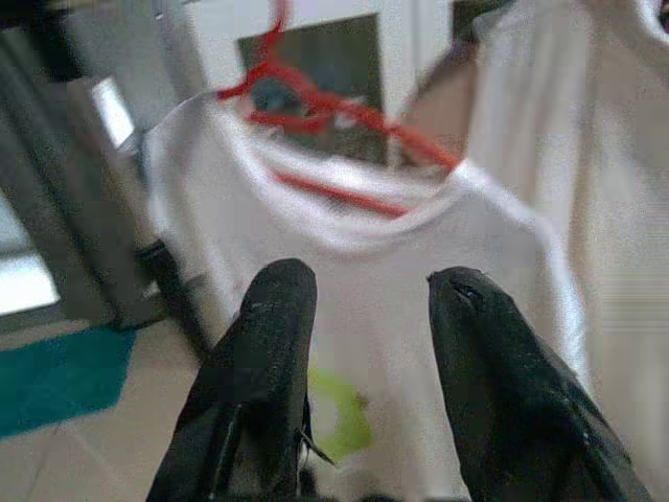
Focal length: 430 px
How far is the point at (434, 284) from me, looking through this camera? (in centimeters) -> Depth: 9.8 centimeters.
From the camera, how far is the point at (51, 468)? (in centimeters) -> Maybe 98.9 centimeters.
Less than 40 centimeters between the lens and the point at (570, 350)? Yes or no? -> Yes
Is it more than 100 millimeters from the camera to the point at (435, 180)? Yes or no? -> Yes
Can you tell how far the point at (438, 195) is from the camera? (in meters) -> It's roughly 0.248 meters from the lens.
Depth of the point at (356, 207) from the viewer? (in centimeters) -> The point at (356, 207) sits about 29.3 centimeters away.
